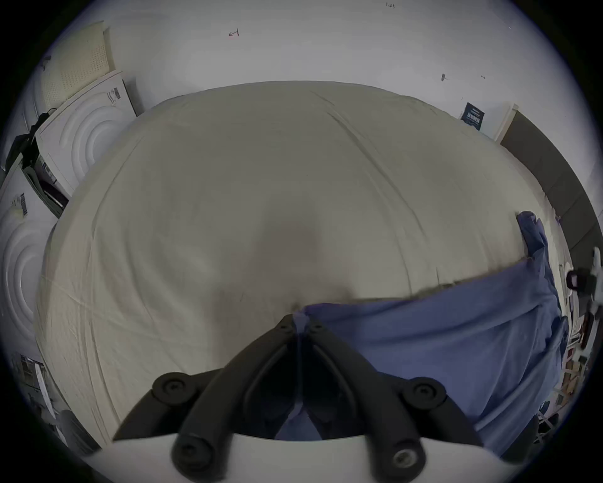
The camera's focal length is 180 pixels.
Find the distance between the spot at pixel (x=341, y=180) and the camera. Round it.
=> around 19cm
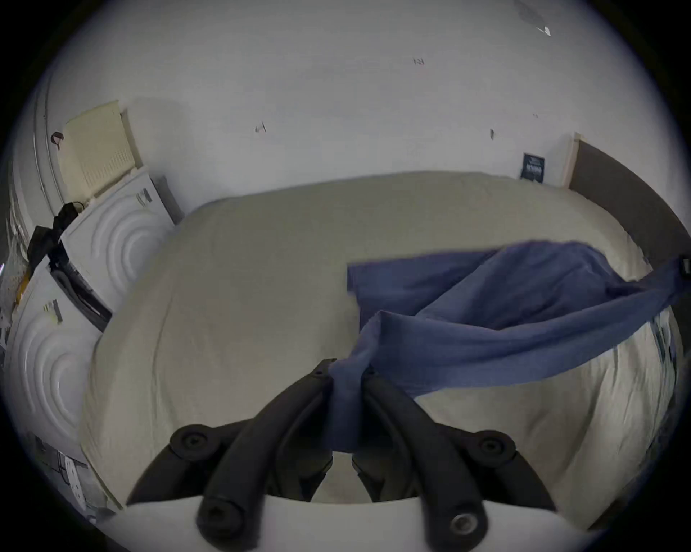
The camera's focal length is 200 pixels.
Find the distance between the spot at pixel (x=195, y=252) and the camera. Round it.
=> around 48cm
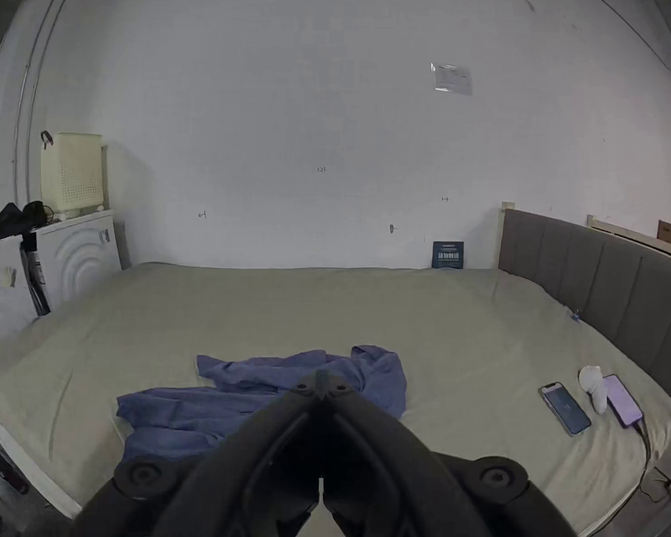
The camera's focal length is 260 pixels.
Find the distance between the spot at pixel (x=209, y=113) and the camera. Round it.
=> around 104cm
